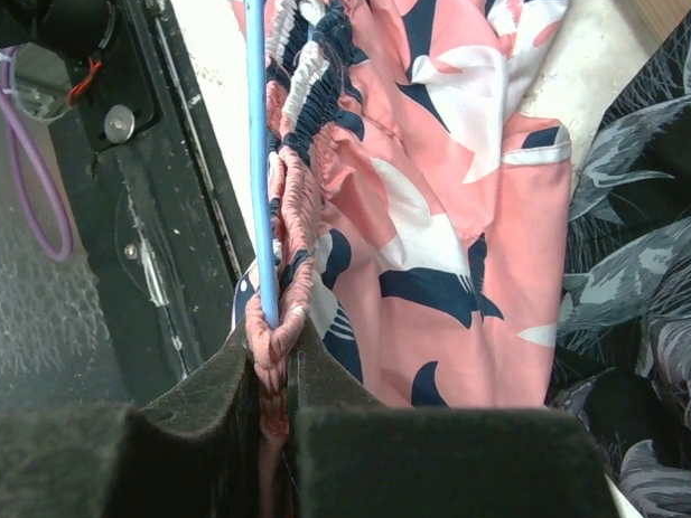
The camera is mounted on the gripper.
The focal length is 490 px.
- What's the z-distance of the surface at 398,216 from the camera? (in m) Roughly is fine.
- 0.21 metres
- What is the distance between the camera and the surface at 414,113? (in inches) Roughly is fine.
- 10 inches
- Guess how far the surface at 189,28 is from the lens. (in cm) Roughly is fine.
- 35 centimetres
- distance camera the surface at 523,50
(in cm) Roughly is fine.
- 26 centimetres
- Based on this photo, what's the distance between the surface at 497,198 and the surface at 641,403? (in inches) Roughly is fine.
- 4 inches
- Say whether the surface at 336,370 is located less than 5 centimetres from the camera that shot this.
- No
